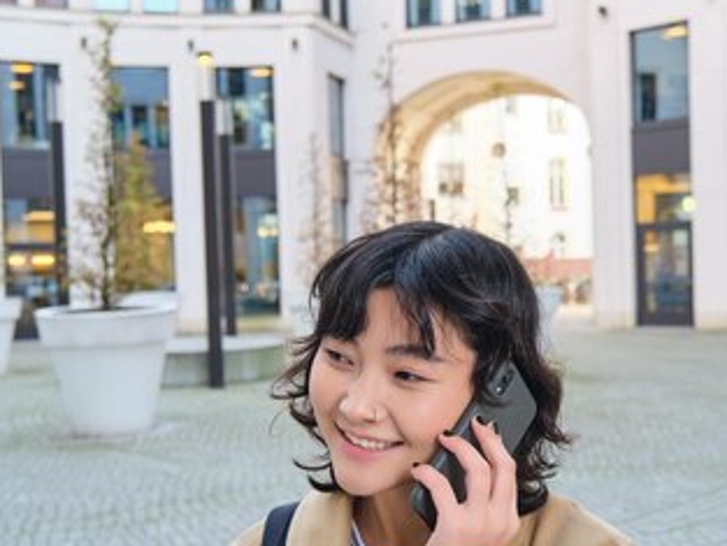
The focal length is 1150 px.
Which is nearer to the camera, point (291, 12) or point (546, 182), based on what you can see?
point (291, 12)

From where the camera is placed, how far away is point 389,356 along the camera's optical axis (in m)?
1.69

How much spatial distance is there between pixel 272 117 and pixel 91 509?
27.7 m

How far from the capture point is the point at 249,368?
18.6 metres

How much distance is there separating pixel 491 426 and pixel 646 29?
3151 cm

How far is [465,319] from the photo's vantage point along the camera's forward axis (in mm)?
1689

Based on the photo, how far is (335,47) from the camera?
124 feet

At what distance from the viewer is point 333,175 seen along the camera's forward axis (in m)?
36.8

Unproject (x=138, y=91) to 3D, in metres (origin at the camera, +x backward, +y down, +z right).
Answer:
(-35.64, -5.54, -6.90)

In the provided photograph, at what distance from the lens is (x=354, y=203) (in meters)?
38.3

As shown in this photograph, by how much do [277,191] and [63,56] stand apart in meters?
7.42

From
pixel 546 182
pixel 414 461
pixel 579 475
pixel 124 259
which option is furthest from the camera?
pixel 546 182

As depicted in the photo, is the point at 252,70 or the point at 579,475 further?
the point at 252,70

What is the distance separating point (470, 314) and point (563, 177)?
213ft

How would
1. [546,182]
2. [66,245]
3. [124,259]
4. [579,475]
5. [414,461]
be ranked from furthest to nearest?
1. [546,182]
2. [66,245]
3. [124,259]
4. [579,475]
5. [414,461]

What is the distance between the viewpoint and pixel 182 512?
907 cm

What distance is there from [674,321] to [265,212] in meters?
13.0

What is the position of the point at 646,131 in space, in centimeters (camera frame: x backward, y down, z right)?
(-3120, -384, 769)

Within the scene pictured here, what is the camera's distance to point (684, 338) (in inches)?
1054

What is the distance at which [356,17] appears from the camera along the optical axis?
38.6 m

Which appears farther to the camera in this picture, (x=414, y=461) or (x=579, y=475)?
(x=579, y=475)

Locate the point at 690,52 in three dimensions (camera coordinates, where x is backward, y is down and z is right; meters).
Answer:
(-30.14, -5.77, 8.57)

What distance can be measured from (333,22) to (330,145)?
13.2ft
